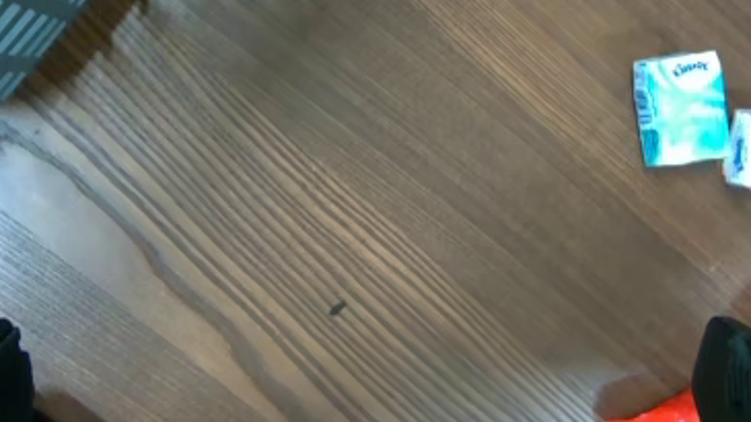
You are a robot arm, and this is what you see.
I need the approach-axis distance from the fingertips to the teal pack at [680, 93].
Approximately 33.1 cm.
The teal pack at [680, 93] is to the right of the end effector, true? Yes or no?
Yes.
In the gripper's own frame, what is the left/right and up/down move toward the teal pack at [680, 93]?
Right by 20.8 cm; down by 10.5 cm.
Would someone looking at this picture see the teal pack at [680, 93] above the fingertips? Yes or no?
Yes.
